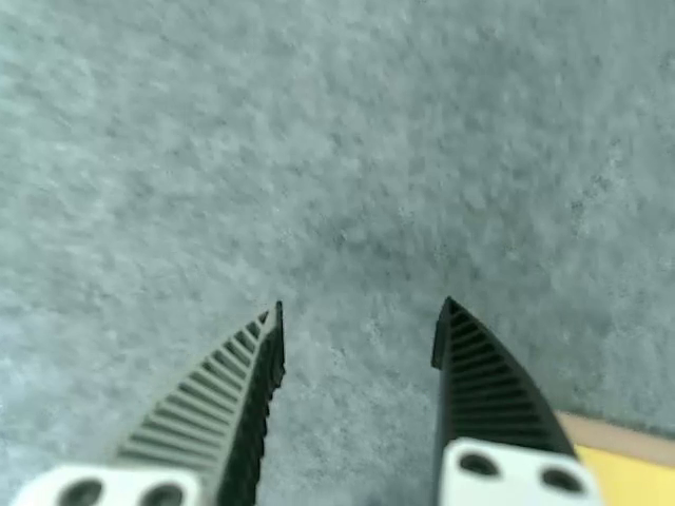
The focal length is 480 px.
Operator: Work out how far the grey carpet at (316, 127) is from the camera's viewpoint. In cm, please. Round it.
Robot: 18 cm.
Operator: How far do you reckon the point at (57, 193) is from the grey carpet at (316, 127) (cm)? Round it.
Robot: 10 cm.
Operator: The point at (82, 448) and the point at (331, 249): distance (cm)? Round it.
Robot: 12 cm.
Operator: Estimate the distance between the camera and the point at (458, 46). In cm, please. Round it.
Robot: 19 cm.
